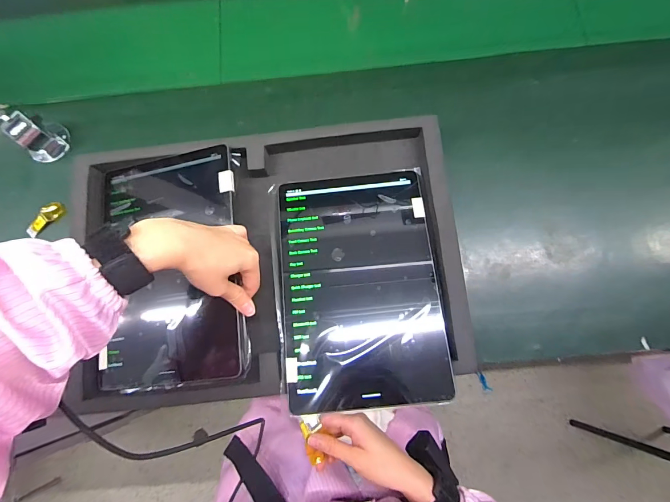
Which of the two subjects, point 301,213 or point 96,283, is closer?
point 96,283

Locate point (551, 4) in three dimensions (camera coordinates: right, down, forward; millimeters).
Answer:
(304, -347, 482)

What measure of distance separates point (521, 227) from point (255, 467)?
490 millimetres

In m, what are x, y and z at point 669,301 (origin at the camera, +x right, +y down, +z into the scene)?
(0.399, 0.060, 0.408)

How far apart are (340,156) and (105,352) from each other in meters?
0.353

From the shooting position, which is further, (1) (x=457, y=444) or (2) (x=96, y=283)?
(1) (x=457, y=444)

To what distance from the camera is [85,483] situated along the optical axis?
1.172 m

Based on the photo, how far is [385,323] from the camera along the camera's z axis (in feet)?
1.217

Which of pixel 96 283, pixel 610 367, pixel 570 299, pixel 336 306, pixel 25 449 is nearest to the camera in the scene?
pixel 96 283

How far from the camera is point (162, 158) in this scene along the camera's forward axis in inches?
15.87

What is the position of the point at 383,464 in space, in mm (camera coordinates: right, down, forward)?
(51, 225, 362)

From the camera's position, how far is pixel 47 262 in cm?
20.6

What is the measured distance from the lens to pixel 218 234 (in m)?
0.299

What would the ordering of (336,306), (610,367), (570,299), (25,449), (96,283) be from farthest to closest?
(610,367), (25,449), (570,299), (336,306), (96,283)

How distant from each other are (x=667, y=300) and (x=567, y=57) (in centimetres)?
33.9

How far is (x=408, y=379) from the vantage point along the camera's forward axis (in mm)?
351

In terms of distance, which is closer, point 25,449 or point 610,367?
point 25,449

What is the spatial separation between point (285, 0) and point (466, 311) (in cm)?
50.7

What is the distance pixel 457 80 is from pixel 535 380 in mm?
969

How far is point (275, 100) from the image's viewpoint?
1.533 ft

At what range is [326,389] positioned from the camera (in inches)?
13.64

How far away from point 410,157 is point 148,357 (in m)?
0.377

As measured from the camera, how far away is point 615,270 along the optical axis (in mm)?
420
